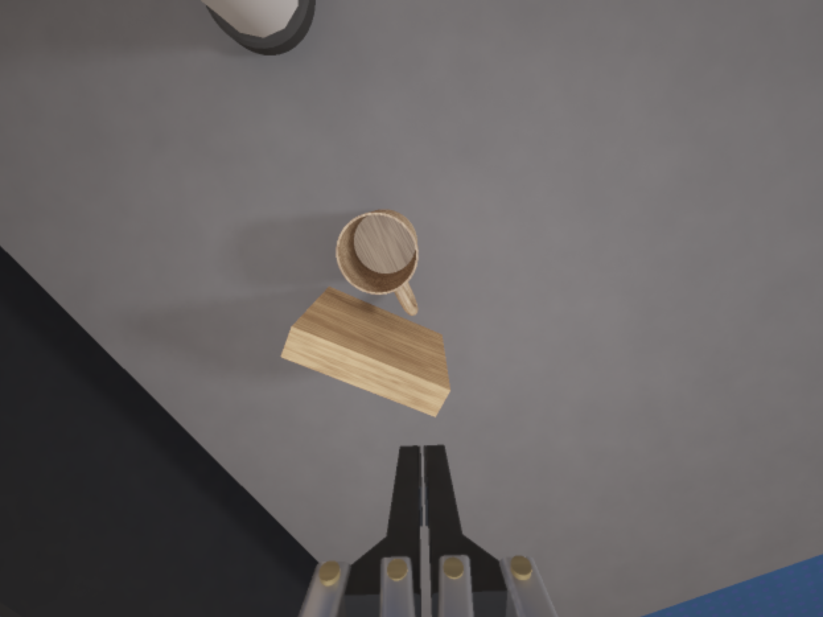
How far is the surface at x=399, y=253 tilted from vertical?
Roughly 90°.
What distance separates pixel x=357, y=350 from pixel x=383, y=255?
Roughly 12.9 centimetres.
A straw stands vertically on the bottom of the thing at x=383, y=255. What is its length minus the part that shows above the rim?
Roughly 7.0 centimetres.
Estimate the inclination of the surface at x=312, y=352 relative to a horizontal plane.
Roughly 0°.
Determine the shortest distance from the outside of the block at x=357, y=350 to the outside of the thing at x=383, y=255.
Roughly 2.2 centimetres.
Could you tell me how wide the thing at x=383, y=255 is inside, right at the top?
Roughly 6.7 centimetres.
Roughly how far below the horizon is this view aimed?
Roughly 71°.
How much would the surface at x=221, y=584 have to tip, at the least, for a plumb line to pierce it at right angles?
Roughly 90°.
